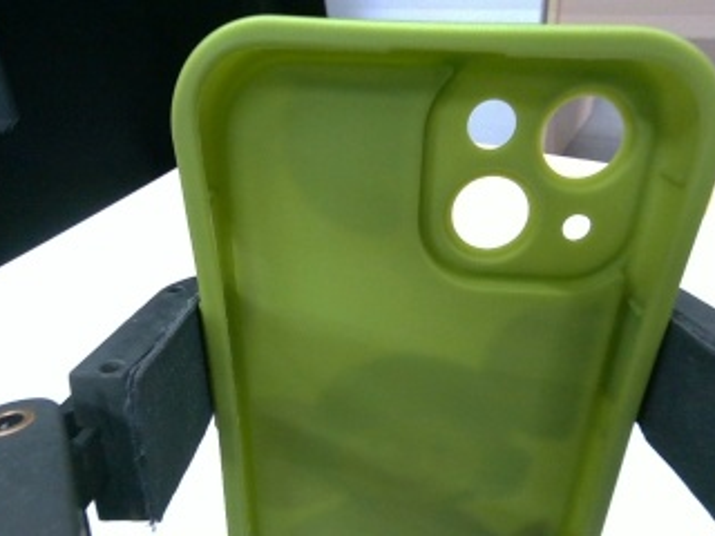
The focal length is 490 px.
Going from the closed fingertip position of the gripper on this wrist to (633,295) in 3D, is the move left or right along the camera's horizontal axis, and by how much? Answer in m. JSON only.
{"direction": "right", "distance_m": 0.031}

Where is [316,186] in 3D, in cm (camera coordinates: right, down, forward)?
(-0.6, -1.2, 7.3)

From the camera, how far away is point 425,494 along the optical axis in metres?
0.094

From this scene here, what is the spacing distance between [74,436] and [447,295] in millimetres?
56

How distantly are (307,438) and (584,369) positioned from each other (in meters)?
0.051

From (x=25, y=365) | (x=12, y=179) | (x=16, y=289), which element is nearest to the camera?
(x=25, y=365)

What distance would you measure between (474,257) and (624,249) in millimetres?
23

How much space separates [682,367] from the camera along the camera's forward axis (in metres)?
0.073

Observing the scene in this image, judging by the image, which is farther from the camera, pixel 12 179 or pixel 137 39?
pixel 137 39

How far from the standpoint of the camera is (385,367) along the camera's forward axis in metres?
0.084

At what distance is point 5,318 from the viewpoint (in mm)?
363

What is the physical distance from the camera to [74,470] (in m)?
0.054

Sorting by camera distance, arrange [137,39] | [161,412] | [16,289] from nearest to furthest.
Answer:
[161,412] → [16,289] → [137,39]

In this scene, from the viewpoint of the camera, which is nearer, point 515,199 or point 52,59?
point 515,199

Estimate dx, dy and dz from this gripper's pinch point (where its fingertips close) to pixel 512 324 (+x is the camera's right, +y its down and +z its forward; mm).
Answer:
(14, 3, -32)

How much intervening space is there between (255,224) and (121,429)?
34 millimetres

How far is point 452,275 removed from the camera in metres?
0.078

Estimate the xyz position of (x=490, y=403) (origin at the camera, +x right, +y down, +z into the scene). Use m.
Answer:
(0.024, 0.024, 0.085)

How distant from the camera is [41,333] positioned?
343 mm

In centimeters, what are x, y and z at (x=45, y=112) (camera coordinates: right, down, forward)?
(-71.0, -35.5, 112.0)

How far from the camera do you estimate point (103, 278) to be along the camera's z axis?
0.387 m

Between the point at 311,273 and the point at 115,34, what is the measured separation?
1.394 metres

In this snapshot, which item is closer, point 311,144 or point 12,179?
point 311,144

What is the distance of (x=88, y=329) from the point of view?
1.117ft

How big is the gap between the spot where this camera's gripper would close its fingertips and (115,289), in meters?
0.326

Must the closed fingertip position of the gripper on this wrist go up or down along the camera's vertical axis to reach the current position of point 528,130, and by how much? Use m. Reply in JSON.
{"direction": "up", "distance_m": 0.025}
